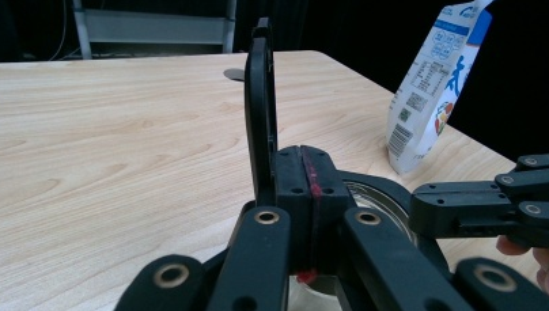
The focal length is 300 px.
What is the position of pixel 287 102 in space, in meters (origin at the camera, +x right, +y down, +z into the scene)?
(0.018, -0.075, 0.418)

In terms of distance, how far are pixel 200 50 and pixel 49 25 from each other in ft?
2.276

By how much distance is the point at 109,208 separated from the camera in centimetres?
22.0

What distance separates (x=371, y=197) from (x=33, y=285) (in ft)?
0.673

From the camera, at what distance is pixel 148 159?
0.889 feet

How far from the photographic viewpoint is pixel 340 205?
0.260ft

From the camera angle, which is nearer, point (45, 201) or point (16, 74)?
point (45, 201)

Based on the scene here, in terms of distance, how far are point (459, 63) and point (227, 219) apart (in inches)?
10.50

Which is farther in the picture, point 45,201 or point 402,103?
point 402,103

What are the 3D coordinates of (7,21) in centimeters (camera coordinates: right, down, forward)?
(-104.1, -52.5, 112.0)

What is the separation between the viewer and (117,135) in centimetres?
28.8

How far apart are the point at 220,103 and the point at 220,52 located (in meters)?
1.428

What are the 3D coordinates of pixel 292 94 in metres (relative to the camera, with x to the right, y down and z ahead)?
(0.027, -0.092, 0.443)

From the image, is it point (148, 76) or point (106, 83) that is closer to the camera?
point (106, 83)

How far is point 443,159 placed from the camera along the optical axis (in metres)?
0.384

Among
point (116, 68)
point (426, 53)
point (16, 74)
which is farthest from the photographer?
point (116, 68)

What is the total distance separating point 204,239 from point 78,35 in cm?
152.8

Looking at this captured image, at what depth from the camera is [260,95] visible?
0.279 feet

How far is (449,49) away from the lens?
0.290 metres

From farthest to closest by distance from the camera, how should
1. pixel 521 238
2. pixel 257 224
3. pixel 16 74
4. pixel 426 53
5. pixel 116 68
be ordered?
pixel 116 68 → pixel 16 74 → pixel 426 53 → pixel 521 238 → pixel 257 224

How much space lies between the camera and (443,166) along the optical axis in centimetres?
36.9

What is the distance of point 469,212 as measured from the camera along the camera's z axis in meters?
0.133

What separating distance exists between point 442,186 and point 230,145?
21.2cm
